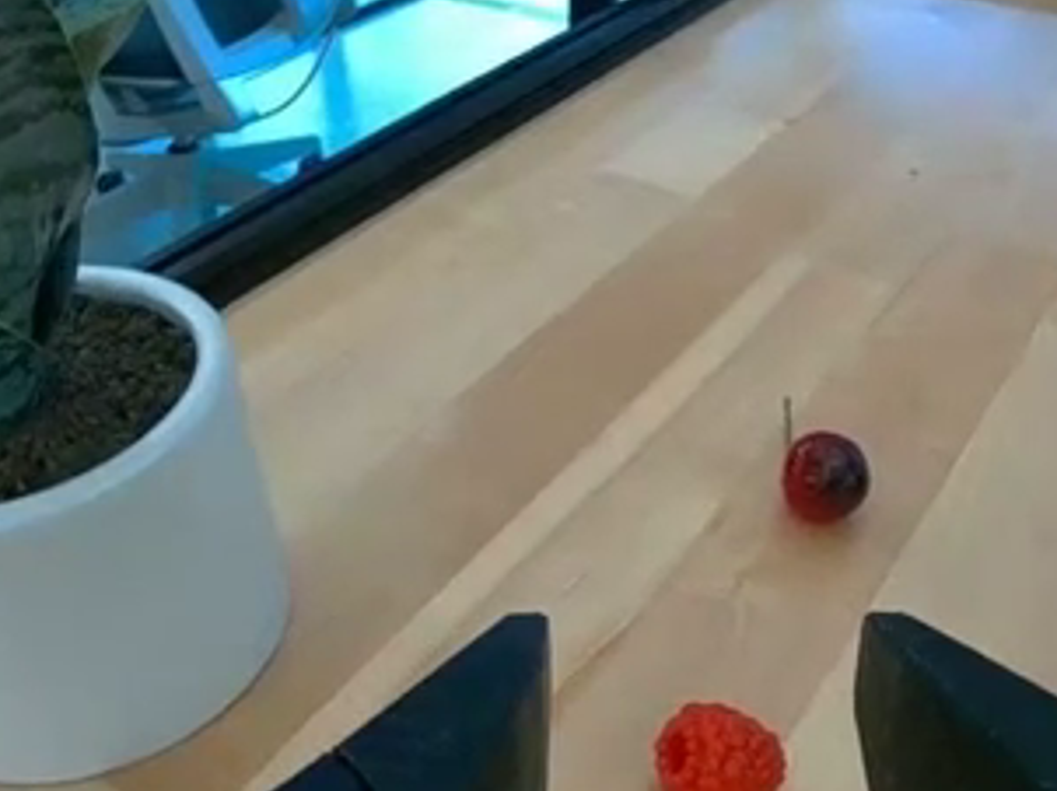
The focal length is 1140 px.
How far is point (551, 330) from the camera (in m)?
0.37
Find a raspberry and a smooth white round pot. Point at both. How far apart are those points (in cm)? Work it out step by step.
Raspberry: pixel (719, 757), depth ≈ 23.0 cm
Smooth white round pot: pixel (57, 621), depth ≈ 21.4 cm
Offset in the image plane ≈ 13.0 cm
Depth offset = 23.0 − 21.4 = 1.6 cm
Distance = √(offset in the image plane² + depth offset²) = √(13.0² + 1.6²) = 13.1 cm
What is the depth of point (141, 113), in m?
1.56
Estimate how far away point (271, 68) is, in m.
1.63
